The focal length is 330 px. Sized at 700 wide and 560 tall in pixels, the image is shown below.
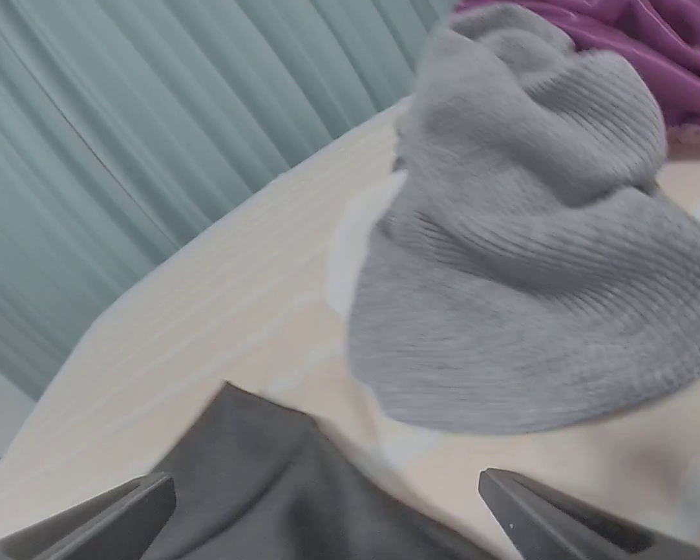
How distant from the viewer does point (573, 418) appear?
0.296ft

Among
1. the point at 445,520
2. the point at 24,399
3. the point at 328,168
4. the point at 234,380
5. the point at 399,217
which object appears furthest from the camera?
the point at 24,399

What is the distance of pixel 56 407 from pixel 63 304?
1.256m

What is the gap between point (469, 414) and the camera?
0.338 ft

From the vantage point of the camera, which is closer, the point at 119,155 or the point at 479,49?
the point at 479,49

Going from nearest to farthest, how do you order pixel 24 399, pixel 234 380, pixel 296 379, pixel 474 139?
1. pixel 474 139
2. pixel 296 379
3. pixel 234 380
4. pixel 24 399

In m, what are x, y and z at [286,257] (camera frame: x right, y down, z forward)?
(-0.069, -0.025, 0.361)

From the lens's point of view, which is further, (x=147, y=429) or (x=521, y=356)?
(x=147, y=429)

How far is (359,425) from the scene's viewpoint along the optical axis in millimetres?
142

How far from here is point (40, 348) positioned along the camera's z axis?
144.4 cm

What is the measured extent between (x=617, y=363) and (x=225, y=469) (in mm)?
170

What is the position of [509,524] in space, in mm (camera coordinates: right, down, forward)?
(43, 61, 69)

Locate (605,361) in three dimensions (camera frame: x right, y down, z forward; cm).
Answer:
(7.6, 2.2, 8.5)

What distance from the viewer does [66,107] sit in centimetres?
98.2

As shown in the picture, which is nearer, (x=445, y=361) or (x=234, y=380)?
(x=445, y=361)

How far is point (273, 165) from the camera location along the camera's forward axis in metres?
1.259

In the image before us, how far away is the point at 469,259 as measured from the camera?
0.381 ft

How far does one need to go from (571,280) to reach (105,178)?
5.115 feet

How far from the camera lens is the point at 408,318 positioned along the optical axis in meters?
0.130

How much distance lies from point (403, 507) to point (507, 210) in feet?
0.342

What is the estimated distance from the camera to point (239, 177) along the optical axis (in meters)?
1.253

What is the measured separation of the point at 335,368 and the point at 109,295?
166.3cm

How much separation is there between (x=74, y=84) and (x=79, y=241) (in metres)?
0.680
